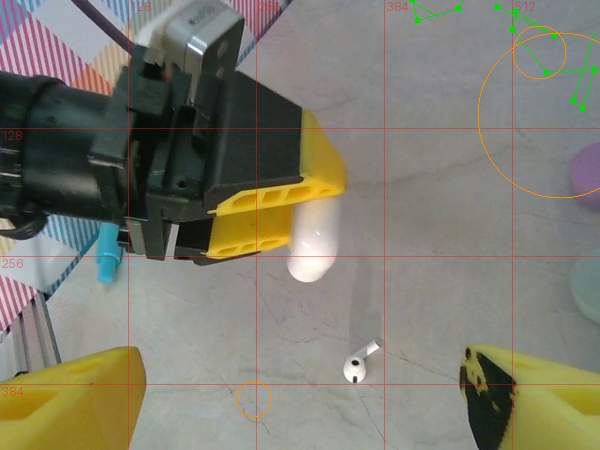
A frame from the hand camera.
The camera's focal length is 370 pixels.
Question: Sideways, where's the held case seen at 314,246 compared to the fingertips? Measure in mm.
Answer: Right by 7 millimetres.

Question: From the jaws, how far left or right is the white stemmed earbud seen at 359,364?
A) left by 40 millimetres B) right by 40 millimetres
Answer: B)

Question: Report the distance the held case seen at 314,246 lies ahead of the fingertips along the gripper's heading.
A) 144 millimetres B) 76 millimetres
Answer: B)

